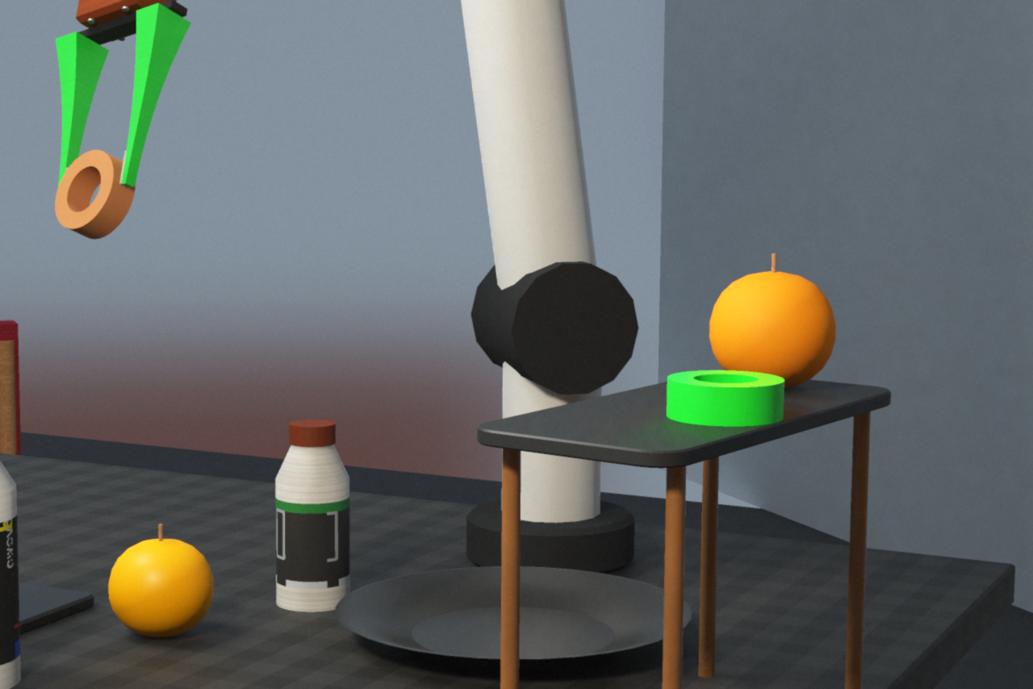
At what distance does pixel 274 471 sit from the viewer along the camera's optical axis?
631.1 centimetres

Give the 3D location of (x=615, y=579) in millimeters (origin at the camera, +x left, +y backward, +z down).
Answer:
(-64, -1292, 153)

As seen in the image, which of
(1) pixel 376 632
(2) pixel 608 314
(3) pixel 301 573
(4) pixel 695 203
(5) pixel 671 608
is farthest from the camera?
(4) pixel 695 203

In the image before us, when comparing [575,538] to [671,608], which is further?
[575,538]

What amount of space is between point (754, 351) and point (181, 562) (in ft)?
1.248

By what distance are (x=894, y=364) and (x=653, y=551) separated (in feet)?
12.509

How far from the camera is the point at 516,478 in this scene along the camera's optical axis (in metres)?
0.963

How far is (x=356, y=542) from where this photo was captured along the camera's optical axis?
4.830 feet

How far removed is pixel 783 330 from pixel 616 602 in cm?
28.7

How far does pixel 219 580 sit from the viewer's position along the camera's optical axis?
1356 millimetres

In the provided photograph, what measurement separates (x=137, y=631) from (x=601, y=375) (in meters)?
0.363

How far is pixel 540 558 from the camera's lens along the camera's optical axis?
4.470ft

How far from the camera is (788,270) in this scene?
562.9 cm

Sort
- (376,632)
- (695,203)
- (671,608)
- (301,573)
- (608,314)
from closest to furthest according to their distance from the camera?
(671,608) → (376,632) → (301,573) → (608,314) → (695,203)

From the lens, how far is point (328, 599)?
1279 millimetres

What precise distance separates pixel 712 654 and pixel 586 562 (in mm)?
237

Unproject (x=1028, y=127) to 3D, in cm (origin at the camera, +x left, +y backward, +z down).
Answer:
(-118.7, -461.6, -50.2)

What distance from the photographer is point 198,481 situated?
169.5 centimetres

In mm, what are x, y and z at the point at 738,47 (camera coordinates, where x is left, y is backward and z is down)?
(-649, -5834, -871)

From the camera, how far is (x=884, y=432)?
17.110 feet

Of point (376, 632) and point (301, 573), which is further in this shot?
point (301, 573)

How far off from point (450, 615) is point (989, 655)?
10.773ft
